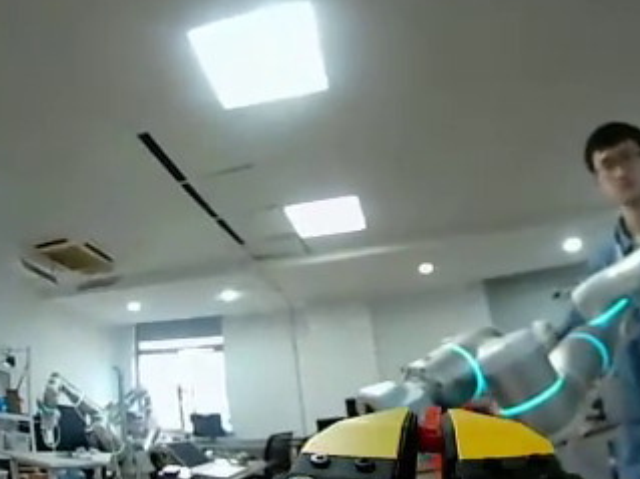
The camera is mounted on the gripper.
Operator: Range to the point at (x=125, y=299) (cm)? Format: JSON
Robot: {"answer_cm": 481.7}
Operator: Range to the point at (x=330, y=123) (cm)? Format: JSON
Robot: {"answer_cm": 245.1}
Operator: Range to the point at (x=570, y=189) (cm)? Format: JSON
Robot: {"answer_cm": 339.1}
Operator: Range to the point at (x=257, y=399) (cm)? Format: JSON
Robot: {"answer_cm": 514.1}
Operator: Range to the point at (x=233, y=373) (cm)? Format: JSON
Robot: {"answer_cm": 534.2}
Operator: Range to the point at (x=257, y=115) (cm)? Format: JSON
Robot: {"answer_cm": 234.6}
